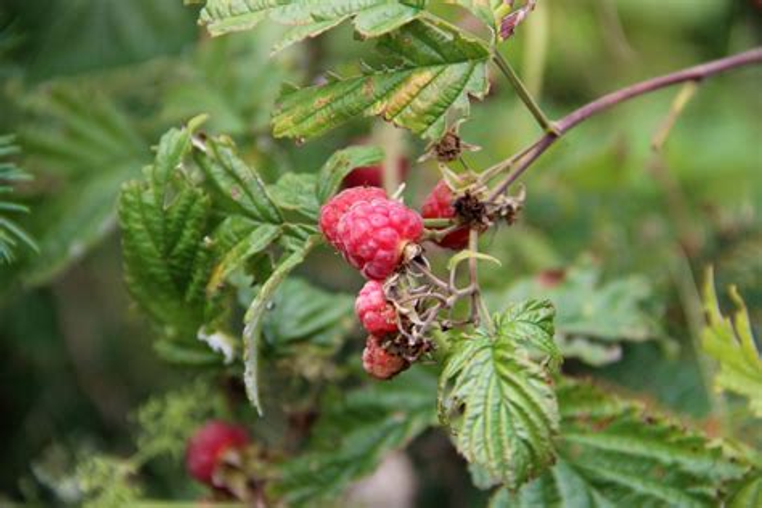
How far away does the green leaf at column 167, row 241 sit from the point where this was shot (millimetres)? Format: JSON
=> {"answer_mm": 375}
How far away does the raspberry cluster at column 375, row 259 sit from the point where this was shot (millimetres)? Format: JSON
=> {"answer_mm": 329}
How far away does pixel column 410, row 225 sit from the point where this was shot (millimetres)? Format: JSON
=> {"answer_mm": 331}
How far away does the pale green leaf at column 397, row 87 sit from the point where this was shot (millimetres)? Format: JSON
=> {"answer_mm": 347}
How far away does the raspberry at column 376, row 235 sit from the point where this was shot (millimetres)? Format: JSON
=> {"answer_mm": 324}
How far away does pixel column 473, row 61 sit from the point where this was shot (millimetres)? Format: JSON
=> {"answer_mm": 348}
